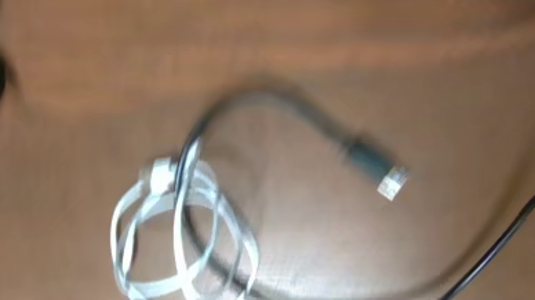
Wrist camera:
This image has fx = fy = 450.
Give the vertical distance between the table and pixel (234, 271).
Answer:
approx. 0.00 m
